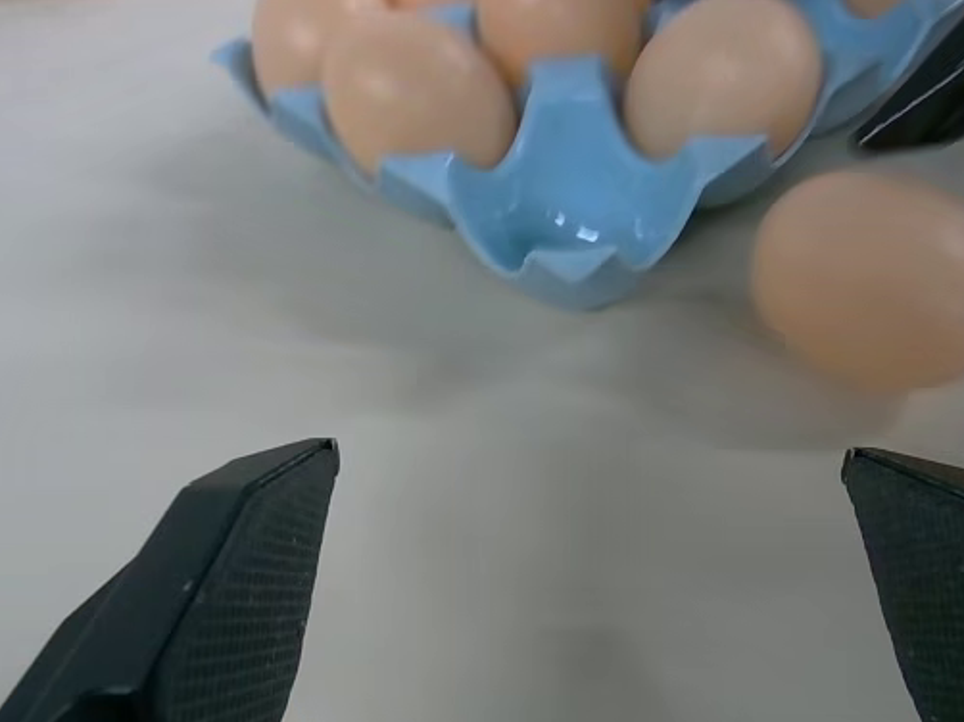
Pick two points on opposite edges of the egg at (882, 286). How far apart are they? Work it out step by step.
Real span ≈ 3.6 cm
Opposite edges: (865, 388), (900, 179)
Apparent span = √((900 − 865)² + (388 − 179)²) = 212 px
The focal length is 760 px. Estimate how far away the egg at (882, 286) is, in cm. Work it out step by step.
Distance from the camera = focal length × real span ÷ apparent span = 760 × 3.6 ÷ 212 = 12.9 cm
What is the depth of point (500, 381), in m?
0.171
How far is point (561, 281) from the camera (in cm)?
16.1
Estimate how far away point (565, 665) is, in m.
0.120
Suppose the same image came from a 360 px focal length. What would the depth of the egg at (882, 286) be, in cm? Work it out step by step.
Distance from the camera = focal length × real span ÷ apparent span = 360 × 3.6 ÷ 212 = 6.1 cm
